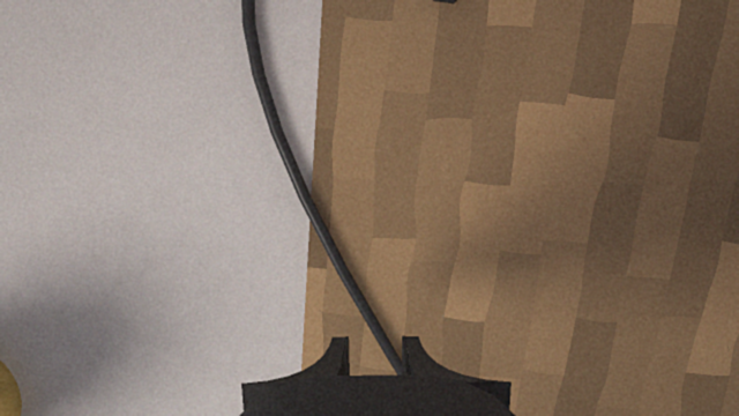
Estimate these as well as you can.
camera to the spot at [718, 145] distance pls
16.6 centimetres
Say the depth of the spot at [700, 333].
18.1 centimetres
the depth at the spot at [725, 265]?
17.5 centimetres
